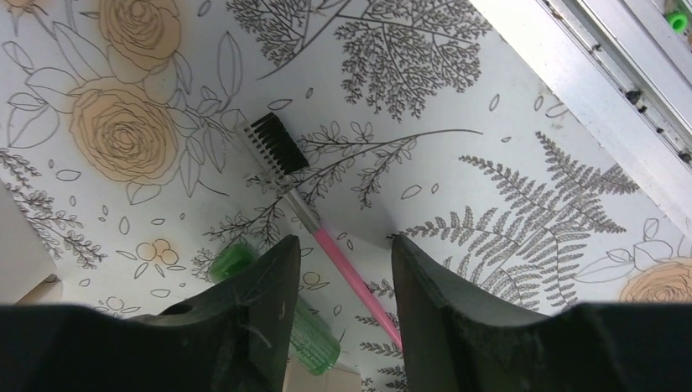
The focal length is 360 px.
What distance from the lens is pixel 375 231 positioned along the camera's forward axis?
15.0 centimetres

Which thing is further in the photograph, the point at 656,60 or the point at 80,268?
the point at 80,268

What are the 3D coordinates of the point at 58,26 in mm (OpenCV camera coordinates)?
(-94, -55, 118)

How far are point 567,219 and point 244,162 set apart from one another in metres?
0.131

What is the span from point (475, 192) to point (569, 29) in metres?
0.065

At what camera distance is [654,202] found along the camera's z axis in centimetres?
14.4

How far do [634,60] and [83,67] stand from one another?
196mm

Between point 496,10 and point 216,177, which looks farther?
point 216,177

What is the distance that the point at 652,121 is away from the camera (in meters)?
0.137

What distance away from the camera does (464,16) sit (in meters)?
0.115

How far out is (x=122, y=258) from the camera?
158 millimetres

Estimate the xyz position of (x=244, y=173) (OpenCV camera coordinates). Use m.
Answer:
(-0.039, -0.009, 0.139)

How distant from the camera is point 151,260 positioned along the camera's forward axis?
0.158 metres

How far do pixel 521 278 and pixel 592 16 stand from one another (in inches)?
4.14

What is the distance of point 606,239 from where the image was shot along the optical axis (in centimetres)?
15.1

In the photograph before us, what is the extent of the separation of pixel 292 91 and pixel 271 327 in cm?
7.7

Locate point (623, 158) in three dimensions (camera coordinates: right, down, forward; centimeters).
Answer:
(10.6, -1.5, 13.7)

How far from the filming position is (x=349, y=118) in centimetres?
13.0

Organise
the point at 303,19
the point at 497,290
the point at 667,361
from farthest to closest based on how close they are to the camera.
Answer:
the point at 497,290, the point at 303,19, the point at 667,361

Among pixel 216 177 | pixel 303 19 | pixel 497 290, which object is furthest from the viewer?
pixel 497 290

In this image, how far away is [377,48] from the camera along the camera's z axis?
0.120m

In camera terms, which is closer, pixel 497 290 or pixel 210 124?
pixel 210 124

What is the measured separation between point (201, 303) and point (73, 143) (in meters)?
0.100
